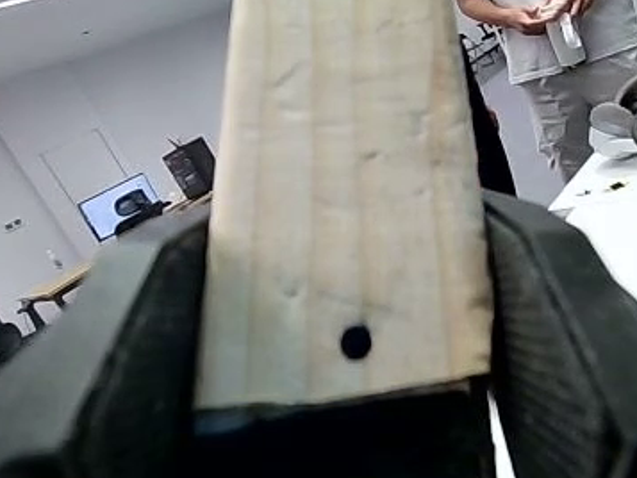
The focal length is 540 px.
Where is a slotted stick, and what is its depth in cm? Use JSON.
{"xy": [348, 273], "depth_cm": 7.3}
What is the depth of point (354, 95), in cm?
8.1
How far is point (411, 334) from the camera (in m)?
0.070
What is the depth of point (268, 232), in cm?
7.5
